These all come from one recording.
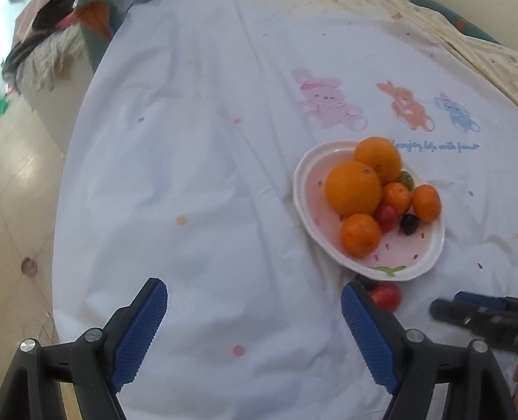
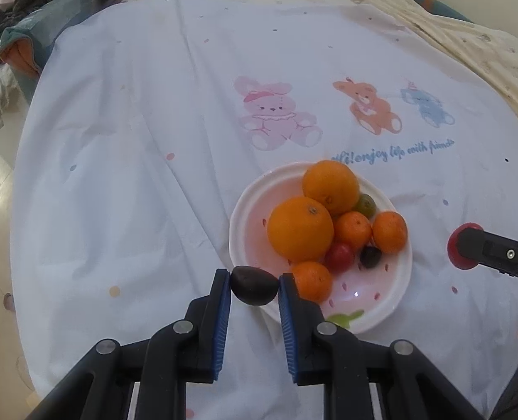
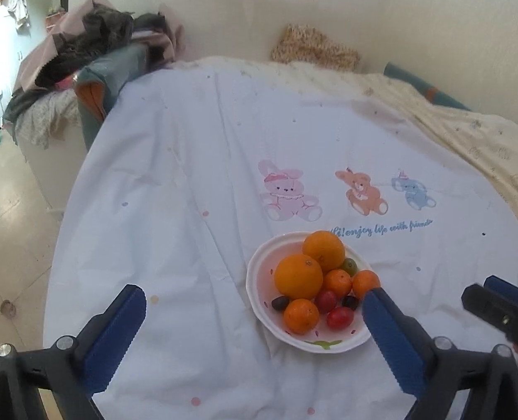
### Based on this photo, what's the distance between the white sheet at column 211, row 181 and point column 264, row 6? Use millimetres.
1425mm

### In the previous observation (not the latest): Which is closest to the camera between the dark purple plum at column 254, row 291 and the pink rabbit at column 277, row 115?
the dark purple plum

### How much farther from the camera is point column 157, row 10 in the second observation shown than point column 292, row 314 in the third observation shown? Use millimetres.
165mm

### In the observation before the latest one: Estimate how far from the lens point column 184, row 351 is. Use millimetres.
69mm

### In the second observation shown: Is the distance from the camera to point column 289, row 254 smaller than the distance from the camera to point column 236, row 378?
no

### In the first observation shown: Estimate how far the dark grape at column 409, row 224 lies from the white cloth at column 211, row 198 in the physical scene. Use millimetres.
224mm

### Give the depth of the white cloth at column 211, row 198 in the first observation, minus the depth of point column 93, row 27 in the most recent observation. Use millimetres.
-244mm

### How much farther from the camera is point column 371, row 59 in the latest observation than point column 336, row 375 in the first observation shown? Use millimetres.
1340mm

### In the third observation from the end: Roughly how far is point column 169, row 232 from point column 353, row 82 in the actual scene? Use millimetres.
415mm

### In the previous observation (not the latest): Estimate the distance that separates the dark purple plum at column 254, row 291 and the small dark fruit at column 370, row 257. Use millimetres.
180mm

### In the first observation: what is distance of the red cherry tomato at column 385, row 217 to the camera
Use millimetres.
254mm

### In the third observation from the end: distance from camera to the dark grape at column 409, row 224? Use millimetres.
263mm

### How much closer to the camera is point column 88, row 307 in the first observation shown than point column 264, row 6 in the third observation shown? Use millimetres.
1023mm

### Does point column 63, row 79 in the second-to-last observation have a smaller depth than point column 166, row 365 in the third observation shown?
no

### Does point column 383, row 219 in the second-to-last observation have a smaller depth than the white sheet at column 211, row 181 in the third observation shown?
yes

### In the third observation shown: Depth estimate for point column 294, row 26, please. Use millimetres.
1308mm

